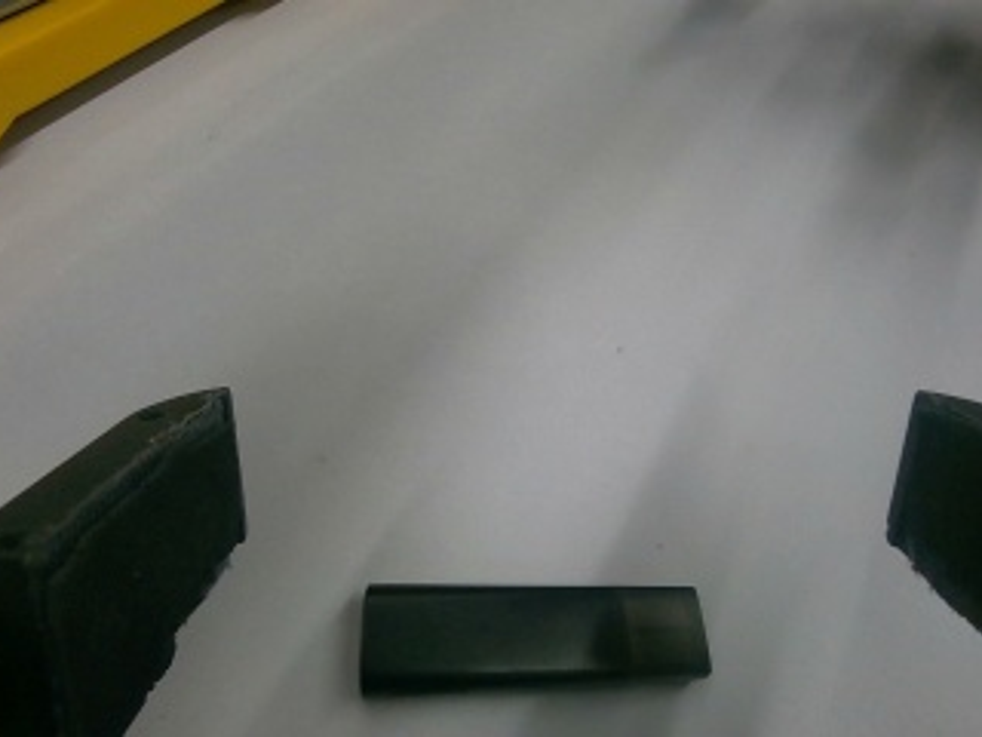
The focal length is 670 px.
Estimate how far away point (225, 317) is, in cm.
15.6
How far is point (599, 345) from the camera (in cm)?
16.6
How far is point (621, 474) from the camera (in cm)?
14.7
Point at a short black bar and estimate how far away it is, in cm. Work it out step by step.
Pixel: (455, 637)
Endpoints: (363, 640), (704, 640)
Apparent size = 704 - 363 = 341 px
True size ~ 6.1 cm
Distance from the camera = focal length * true size / apparent size = 670 * 6.1 / 341 = 12.0 cm
